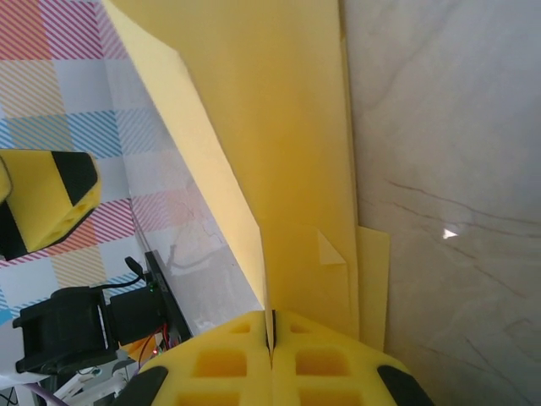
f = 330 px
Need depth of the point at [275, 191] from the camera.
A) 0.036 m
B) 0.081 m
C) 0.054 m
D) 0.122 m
B)
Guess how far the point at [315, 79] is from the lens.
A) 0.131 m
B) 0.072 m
B)
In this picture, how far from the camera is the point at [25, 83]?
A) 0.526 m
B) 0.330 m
A)
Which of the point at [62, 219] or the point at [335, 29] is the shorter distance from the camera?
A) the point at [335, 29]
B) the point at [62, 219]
A)
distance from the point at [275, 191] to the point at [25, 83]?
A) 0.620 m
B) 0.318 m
A)
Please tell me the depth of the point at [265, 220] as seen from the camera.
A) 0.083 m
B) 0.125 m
A)
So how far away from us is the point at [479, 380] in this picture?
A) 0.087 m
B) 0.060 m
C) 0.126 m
B)
